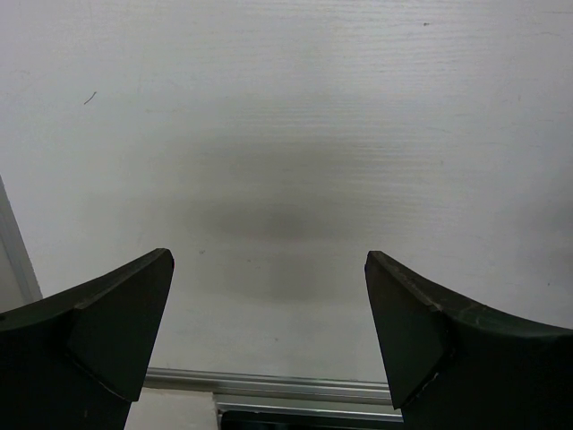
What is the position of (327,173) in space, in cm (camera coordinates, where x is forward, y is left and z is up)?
(24.7, -3.3, 3.2)

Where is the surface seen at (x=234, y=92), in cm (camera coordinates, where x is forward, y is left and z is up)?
(22.9, 3.0, 8.2)

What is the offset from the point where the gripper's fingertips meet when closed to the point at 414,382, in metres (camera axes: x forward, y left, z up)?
(-0.052, -0.043, -0.029)

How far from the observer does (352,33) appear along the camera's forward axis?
8.23 inches

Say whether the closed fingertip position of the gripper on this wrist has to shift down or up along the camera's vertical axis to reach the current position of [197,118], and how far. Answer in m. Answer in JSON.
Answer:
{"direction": "up", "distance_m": 0.084}

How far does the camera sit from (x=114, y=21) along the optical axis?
0.22 m

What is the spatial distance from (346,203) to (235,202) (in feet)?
0.27

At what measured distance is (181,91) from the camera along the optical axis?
9.11 inches

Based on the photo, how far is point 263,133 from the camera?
0.783ft

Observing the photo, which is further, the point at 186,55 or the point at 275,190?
the point at 275,190

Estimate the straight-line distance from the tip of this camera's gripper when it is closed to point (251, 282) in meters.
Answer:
0.15

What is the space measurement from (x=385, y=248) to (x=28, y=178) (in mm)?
280

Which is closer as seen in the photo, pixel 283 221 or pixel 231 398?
pixel 283 221

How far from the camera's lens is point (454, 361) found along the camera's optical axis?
0.08 metres

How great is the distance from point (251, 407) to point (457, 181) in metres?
0.29

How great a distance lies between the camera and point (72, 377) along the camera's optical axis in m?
0.08

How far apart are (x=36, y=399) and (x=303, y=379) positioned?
298 mm

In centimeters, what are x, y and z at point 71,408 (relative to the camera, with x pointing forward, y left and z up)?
(8.0, 4.8, -4.4)

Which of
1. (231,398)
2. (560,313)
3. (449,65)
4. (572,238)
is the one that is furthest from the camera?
(231,398)

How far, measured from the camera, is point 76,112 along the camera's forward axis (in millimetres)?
243

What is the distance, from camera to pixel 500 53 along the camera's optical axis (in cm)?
20.7

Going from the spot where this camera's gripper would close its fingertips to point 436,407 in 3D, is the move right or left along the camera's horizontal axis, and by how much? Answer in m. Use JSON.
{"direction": "right", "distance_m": 0.043}

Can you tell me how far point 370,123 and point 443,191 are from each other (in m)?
0.07

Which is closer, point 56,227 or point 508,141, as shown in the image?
point 508,141

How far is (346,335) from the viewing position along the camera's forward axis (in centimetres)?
30.6

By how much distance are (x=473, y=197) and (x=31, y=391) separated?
260mm

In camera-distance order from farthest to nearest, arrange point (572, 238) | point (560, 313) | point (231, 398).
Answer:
point (231, 398) > point (560, 313) > point (572, 238)
